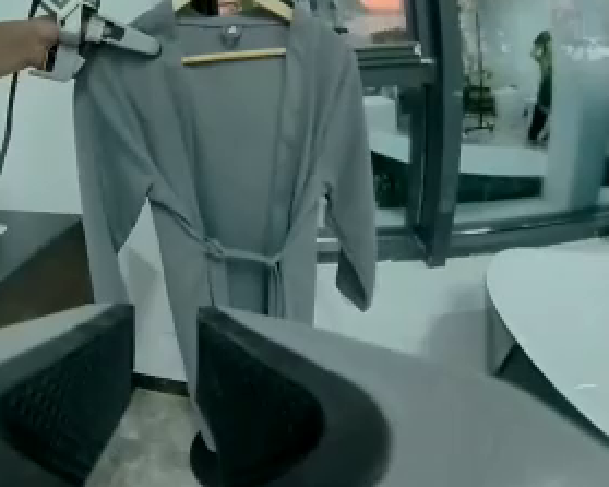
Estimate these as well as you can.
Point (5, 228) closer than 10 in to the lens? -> no
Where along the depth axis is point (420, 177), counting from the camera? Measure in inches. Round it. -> 47 in
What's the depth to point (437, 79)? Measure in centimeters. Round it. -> 93 cm
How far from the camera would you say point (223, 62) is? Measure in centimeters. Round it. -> 42 cm
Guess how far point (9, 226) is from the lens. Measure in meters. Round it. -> 0.67 m
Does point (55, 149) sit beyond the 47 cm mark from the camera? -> yes
